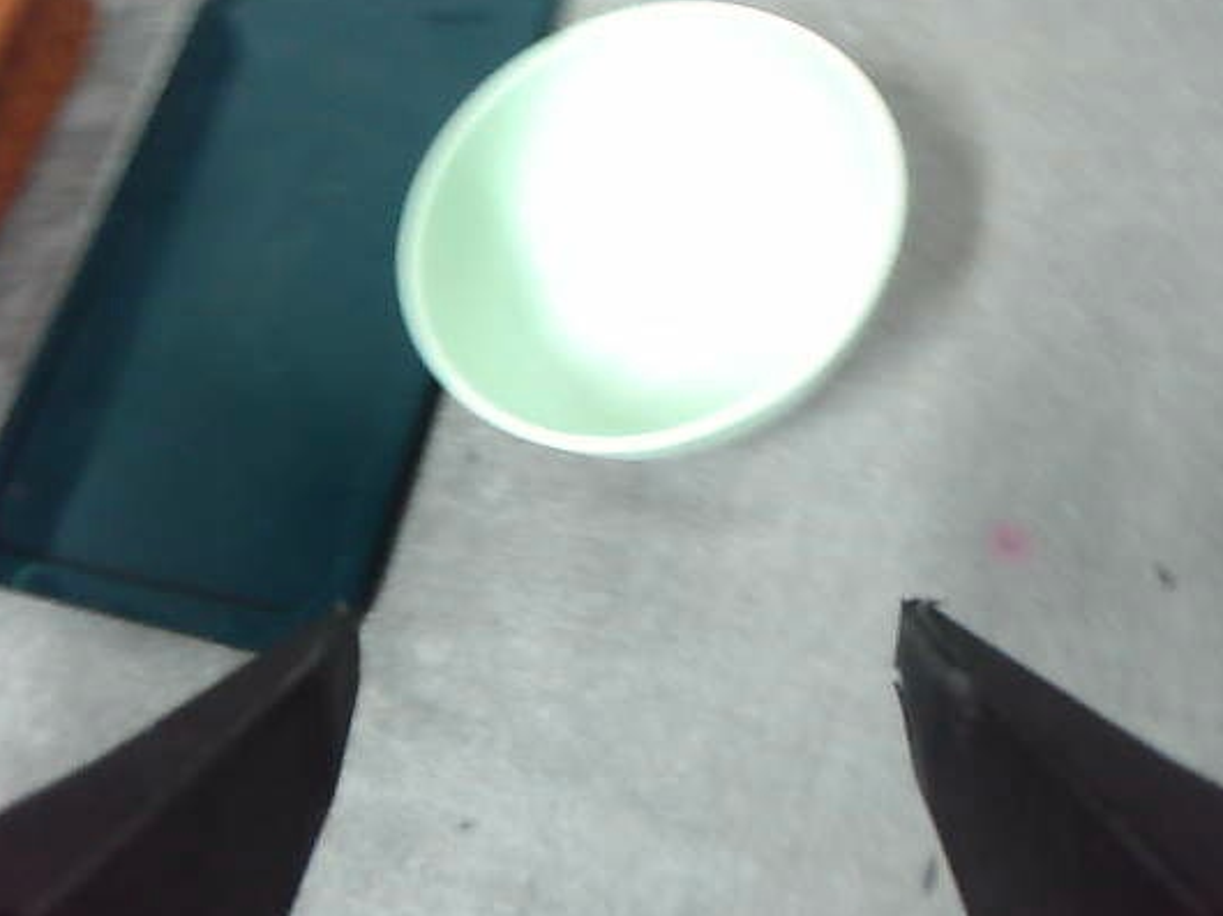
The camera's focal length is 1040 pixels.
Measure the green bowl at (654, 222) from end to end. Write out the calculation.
Actual span: about 13.7 cm
Opposite edges: (525, 437), (778, 16)
Span in pixels = sqrt((778 - 525)^2 + (437 - 16)^2) = 491 px
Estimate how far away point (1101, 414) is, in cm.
27.9
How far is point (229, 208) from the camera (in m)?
0.390
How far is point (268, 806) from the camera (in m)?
0.098
